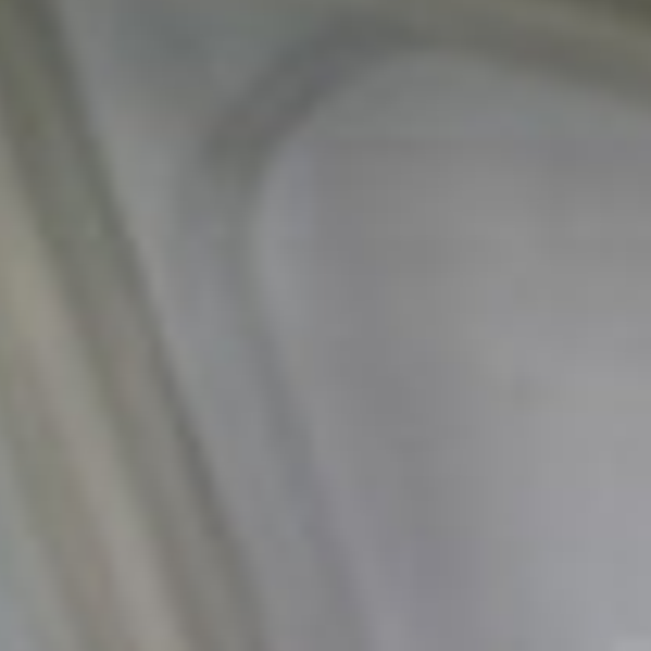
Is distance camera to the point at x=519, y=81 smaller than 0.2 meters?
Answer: Yes.
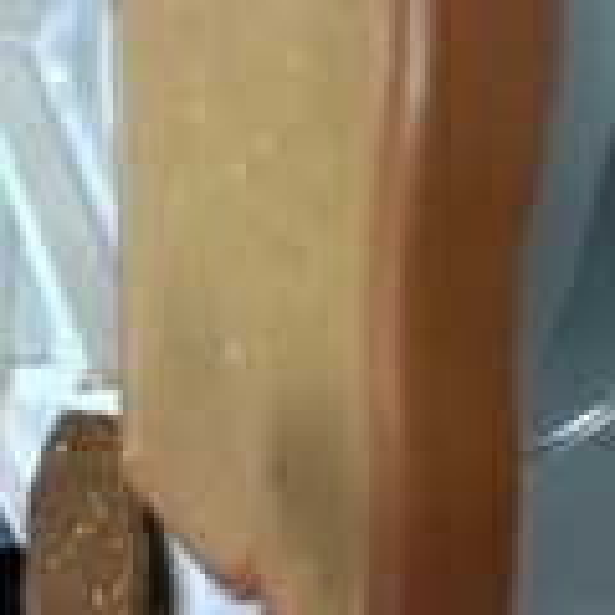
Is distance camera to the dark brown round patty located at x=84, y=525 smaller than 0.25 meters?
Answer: Yes.
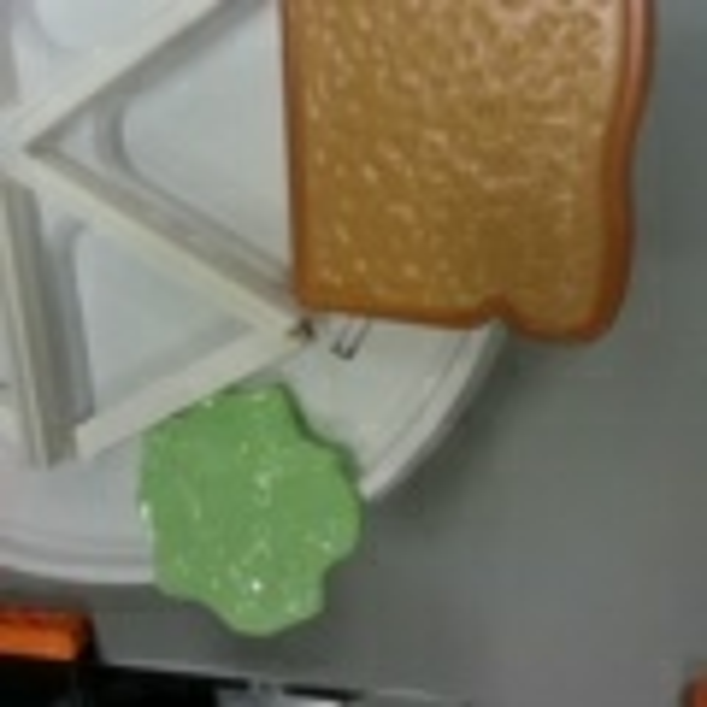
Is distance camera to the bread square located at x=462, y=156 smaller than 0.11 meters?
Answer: No.
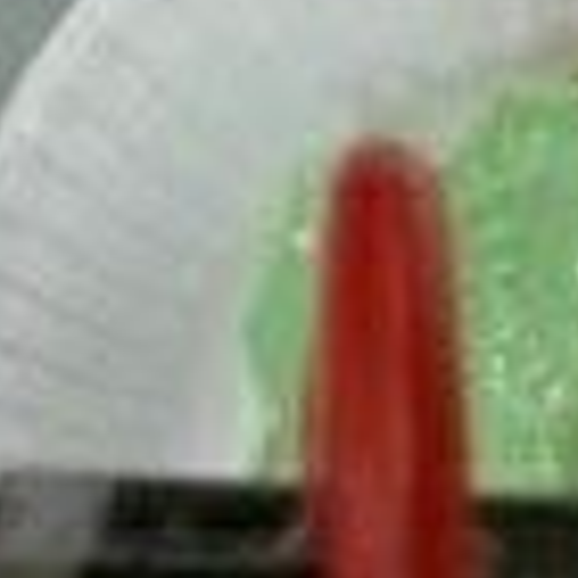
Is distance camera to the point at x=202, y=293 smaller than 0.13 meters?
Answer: No.
